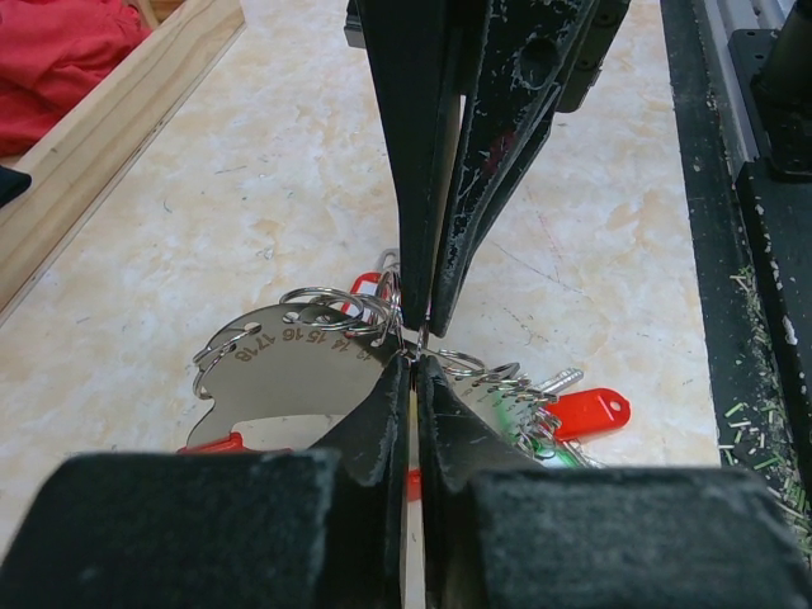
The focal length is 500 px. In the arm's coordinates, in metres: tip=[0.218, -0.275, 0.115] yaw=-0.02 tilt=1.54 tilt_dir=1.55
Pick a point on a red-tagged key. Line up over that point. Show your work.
Red-tagged key: pixel (596, 411)
Spot straight below the gripper: (447, 484)
Offset right in the image ≈ 0.072 m
Offset up in the image ≈ 0.028 m
Image right, in the arm's axes = (cos(yaw), sin(yaw)) = (cos(-0.02), sin(-0.02)) = (1.000, -0.020)
Image up, in the arm's axes = (-sin(yaw), cos(yaw)) = (0.020, 1.000)
Move = offset right × image right + offset up × image up = 0.072 × (1.000, -0.020) + 0.028 × (0.020, 1.000) = (0.073, 0.027) m
New position = tip + move = (0.218, -0.275) + (0.073, 0.027) = (0.291, -0.248) m
Length of the move = √(0.073² + 0.027²) = 0.078 m
Lined up already (within 0.02 m)? 0.078 ≥ 0.02, so no
